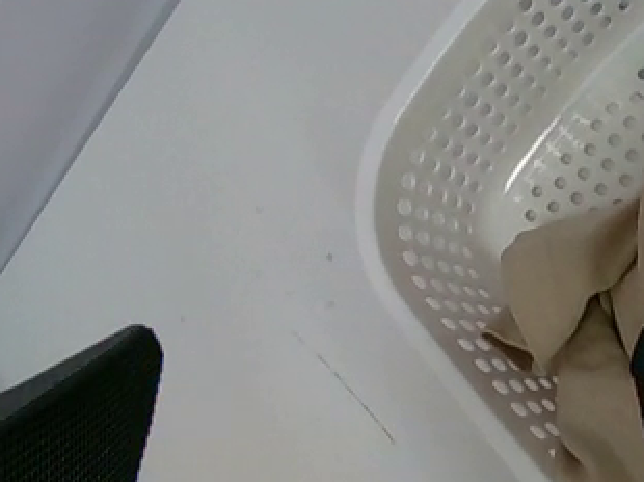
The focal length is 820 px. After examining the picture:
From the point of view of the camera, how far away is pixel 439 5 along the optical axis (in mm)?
443

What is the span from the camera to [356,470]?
43.7 cm

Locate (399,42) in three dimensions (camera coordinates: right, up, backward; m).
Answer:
(0.044, 0.112, -0.456)

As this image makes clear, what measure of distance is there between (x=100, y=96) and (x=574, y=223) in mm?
429

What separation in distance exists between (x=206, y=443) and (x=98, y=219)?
0.188 meters

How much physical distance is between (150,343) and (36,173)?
21.48 inches

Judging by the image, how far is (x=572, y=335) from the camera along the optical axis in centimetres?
30.7

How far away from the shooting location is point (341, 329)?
1.493ft

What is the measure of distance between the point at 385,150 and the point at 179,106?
0.833 ft

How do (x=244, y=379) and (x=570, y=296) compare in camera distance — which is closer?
(x=570, y=296)

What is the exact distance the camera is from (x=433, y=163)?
0.369 metres

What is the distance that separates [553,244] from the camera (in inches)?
11.98

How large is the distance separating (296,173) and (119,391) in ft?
1.194

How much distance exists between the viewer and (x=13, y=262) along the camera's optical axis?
0.657 metres

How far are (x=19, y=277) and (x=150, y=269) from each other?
0.148 meters

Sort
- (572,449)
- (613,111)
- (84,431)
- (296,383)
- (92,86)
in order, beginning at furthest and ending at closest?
(92,86) → (296,383) → (613,111) → (572,449) → (84,431)

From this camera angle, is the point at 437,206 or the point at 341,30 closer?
the point at 437,206

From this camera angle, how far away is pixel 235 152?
523mm

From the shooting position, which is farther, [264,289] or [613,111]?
[264,289]

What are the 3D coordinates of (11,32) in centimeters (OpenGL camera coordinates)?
(-20.7, 14.0, -56.6)

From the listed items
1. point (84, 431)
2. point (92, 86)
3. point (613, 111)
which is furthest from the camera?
point (92, 86)

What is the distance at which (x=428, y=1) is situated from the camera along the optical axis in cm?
44.8

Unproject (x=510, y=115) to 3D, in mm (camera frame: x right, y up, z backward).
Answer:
(89, 59, -379)
